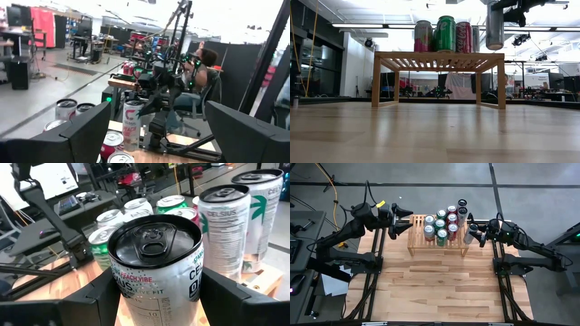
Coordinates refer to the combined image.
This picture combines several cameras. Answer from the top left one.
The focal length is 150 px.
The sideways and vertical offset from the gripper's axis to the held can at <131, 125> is 54 mm to the left and 212 mm down.
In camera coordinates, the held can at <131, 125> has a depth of 436 mm.
